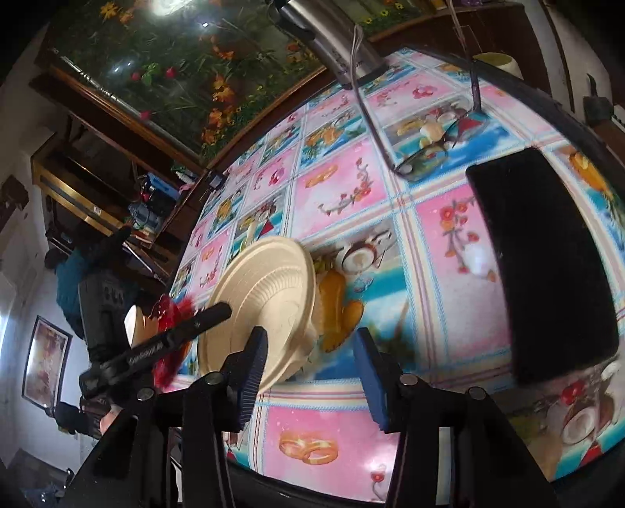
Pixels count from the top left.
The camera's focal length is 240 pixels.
which is deeper the surface at [423, 255] or the surface at [246, 119]
Format: JSON
=> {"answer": "surface at [246, 119]"}
which is deeper the surface at [325, 174] or the surface at [420, 190]
Format: JSON
=> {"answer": "surface at [325, 174]"}
which is deeper the surface at [213, 138] or the surface at [462, 147]
Format: JSON
=> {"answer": "surface at [213, 138]"}
How far away from the viewer does the surface at [259, 461] sit, in inches? Format: JSON
=> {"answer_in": 6.1}
Distance from the surface at [420, 190] to the surface at [213, 138], in inches? Format: JSON
=> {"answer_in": 62.0}
Please compute the straight-line distance between the surface at [259, 461] and the surface at [246, 119]. (in inches) Format: JSON
=> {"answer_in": 61.1}
